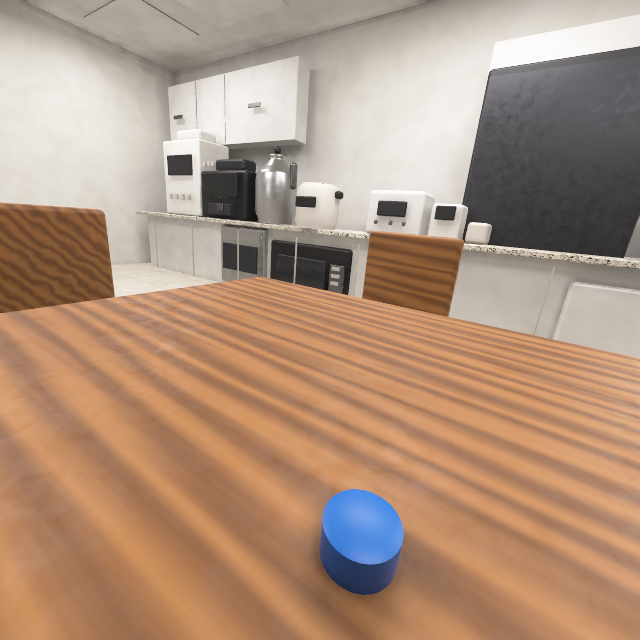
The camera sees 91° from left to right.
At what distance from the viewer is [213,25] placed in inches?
155.04

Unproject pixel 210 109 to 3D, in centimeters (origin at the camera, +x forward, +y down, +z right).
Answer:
(466.3, -314.4, -163.6)

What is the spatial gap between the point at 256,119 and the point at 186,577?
5.044 m

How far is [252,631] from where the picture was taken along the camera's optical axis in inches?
6.95

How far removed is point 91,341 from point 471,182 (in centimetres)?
317.4

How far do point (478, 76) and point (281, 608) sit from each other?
4243mm

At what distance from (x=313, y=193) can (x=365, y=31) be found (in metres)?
2.139

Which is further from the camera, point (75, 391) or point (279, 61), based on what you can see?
point (279, 61)

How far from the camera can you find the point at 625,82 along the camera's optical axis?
2.201 m

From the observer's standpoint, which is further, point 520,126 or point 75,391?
point 520,126

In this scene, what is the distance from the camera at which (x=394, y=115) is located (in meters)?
3.621

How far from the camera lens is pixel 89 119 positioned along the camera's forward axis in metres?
4.552

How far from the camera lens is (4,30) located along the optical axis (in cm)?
369.6

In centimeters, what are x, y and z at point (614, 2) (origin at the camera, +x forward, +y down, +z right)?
(254.1, -258.4, 239.7)

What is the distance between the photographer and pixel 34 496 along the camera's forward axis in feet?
0.804

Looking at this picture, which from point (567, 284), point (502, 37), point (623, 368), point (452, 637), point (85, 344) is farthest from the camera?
point (502, 37)

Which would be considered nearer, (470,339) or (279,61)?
(470,339)

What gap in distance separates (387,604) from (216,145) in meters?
5.253

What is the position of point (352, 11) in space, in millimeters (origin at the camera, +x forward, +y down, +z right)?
(3460, -3419, 360)

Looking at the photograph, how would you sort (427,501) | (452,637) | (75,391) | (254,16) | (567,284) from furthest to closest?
(254,16), (567,284), (75,391), (427,501), (452,637)

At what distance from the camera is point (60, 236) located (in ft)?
3.402

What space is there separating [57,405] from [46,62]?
19.688 ft

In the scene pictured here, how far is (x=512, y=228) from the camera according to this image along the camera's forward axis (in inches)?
107.83
